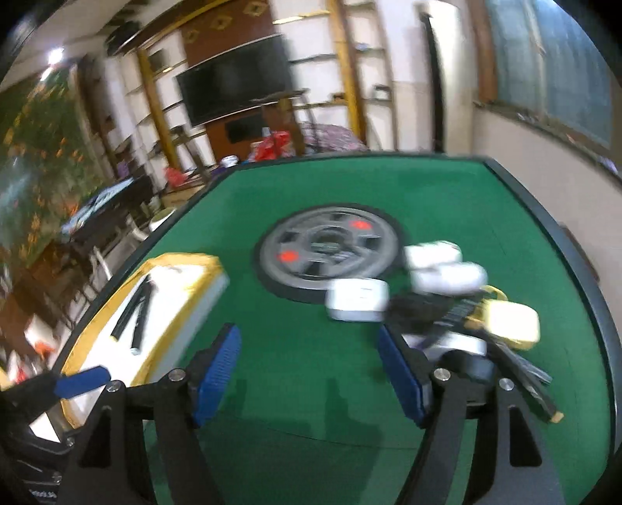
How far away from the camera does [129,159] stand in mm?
2378

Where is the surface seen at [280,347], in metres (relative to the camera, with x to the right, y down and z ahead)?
(-0.028, 0.085, 0.225)

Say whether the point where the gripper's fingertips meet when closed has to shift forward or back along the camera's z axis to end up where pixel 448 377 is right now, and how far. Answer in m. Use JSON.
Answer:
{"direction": "back", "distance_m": 0.063}

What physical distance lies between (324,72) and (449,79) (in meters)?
1.091

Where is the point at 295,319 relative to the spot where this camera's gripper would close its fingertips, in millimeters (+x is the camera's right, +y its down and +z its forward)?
(-16, 25, 120)

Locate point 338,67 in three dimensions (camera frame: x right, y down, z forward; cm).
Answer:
(25.8, -171.8, 157.9)

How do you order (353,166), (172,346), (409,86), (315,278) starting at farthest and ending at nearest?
(409,86)
(353,166)
(315,278)
(172,346)

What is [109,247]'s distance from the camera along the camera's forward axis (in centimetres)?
162.4

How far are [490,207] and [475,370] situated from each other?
350 mm

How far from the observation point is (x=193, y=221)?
0.493 m

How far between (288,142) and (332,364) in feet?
6.710

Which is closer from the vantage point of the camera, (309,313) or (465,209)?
(309,313)

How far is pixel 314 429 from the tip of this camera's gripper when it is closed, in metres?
0.103

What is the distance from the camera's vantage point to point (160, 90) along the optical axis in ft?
5.984

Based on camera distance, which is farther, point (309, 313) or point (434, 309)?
point (309, 313)

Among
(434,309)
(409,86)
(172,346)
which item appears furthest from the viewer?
(409,86)

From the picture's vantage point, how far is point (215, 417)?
17.3 centimetres

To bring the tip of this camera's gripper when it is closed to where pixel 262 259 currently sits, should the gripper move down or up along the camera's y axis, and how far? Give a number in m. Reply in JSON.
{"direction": "up", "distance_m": 0.040}

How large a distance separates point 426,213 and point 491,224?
0.385 feet

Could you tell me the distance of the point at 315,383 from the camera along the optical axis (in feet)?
0.628

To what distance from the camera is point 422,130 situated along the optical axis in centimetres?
180.4

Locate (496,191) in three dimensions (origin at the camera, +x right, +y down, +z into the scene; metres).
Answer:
(0.397, -0.150, 0.376)

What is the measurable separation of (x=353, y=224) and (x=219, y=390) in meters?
0.320

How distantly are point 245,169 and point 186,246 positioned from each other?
0.406 meters

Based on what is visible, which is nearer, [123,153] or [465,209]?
[465,209]

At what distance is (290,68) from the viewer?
1571mm

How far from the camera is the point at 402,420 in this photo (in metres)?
0.149
